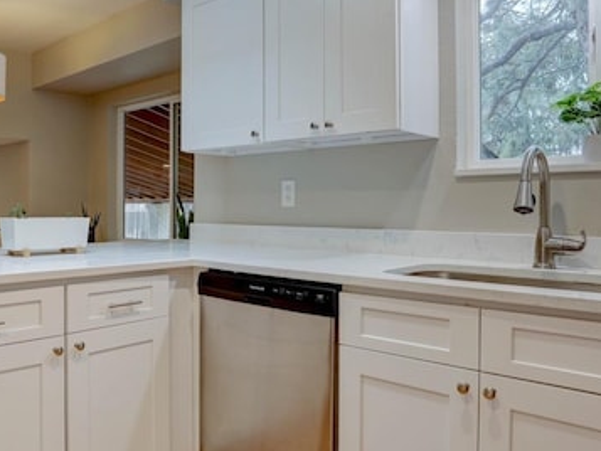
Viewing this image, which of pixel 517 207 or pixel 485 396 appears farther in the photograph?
pixel 517 207

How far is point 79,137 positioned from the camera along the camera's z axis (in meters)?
4.24

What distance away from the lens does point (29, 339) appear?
1507mm

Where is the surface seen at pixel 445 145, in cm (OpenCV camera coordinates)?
(52, -30, 209)

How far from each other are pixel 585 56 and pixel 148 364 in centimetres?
179

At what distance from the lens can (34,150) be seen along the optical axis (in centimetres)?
394

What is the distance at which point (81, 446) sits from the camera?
1.64m

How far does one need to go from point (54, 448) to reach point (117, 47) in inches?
95.9

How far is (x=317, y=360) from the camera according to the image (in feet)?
5.42

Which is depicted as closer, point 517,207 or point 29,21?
point 517,207

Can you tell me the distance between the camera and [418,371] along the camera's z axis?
1479 mm

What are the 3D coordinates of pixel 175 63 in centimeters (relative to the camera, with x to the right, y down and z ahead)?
(-80, -104, 339)

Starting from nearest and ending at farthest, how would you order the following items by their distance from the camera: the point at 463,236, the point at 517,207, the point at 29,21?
the point at 517,207 → the point at 463,236 → the point at 29,21

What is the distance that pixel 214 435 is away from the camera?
1948 mm

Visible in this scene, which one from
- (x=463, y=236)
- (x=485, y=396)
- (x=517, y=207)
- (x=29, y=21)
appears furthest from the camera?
(x=29, y=21)

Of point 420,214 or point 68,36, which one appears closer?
point 420,214

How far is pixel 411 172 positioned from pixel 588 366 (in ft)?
3.45

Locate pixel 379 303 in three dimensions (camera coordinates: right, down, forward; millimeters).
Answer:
(211, 216, 1542)

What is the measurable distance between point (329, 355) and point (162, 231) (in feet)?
8.26

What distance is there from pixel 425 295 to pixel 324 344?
35cm

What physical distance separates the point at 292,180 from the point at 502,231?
0.92 metres

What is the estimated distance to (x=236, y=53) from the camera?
225 cm

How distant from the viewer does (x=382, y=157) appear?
7.31 feet
